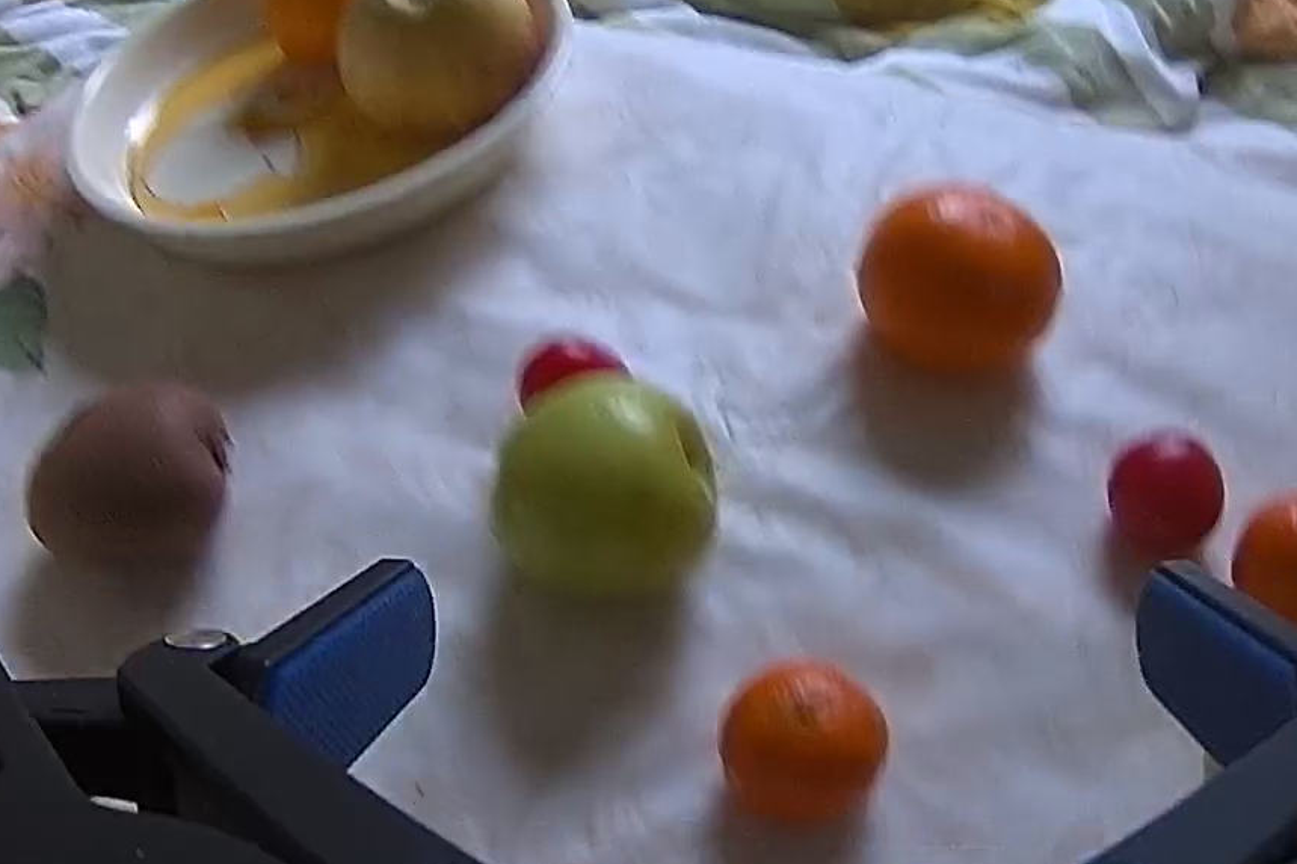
**Question:** Using top-left origin pixel coordinates, which of the small orange mandarin at (804, 743) or the green apple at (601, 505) has the maximum vertical coordinate?
**Answer:** the small orange mandarin

**Question:** From the camera's perspective, is 'to the left of the green apple' a wrong description of where the small orange mandarin at (804, 743) is?
**Answer:** yes

**Question:** Should a gripper that must stay clear of the small orange mandarin at (804, 743) avoid moving right from the green apple, as seen by the camera?
**Answer:** yes

